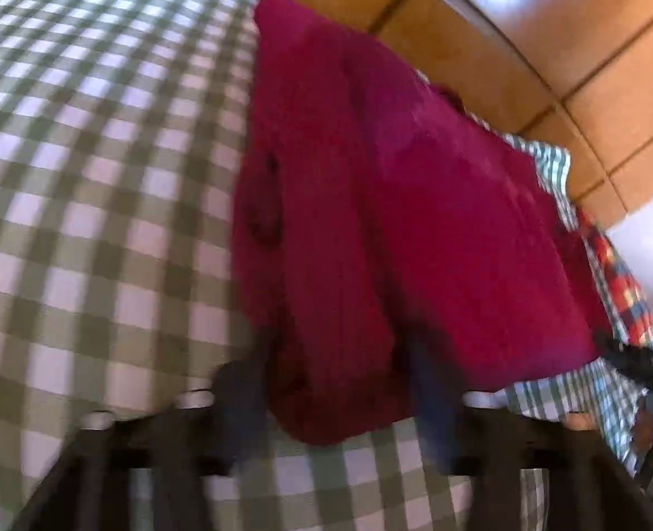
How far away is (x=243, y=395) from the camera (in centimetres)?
8.0

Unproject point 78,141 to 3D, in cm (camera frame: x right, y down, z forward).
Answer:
(-11.9, -5.7, 12.2)

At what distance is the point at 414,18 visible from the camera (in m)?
0.398

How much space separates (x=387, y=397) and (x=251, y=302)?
6.4cm

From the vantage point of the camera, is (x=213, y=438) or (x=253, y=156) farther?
(x=253, y=156)

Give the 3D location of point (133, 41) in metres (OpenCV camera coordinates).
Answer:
(-0.137, -0.153, 0.169)

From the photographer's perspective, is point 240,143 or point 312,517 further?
point 240,143

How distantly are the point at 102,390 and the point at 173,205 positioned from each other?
0.084 meters

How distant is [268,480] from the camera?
0.341 feet

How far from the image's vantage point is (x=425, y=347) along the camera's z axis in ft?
0.325

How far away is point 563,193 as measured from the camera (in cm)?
67.6

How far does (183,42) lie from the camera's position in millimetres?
195

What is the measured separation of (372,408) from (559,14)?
65.5cm

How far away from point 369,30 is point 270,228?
0.439m

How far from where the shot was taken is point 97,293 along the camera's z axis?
0.104 m

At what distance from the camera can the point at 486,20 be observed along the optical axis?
1.282 feet

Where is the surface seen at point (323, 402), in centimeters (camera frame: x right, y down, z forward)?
(-0.1, 4.8, 11.2)

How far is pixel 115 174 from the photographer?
128 mm

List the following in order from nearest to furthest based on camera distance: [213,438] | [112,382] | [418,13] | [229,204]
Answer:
[213,438], [112,382], [229,204], [418,13]

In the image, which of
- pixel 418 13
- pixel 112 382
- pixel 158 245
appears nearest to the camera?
pixel 112 382

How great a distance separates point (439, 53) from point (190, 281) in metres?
0.531

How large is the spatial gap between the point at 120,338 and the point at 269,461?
69 mm

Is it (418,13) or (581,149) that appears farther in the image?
(581,149)
